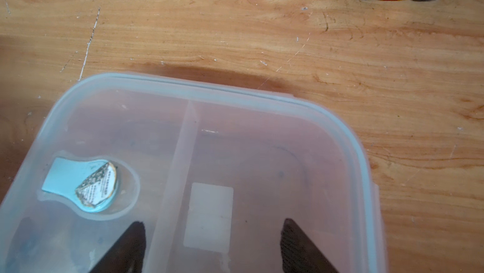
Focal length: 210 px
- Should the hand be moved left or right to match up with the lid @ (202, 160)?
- left
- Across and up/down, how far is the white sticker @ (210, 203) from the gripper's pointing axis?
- 0.003 m left; 0.052 m down
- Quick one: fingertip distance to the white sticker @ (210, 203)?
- about 0.080 m
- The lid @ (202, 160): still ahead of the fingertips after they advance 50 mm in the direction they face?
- yes
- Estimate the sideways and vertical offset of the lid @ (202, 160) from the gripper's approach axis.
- 0.011 m left; 0.031 m down
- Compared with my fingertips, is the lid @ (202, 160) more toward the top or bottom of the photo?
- top
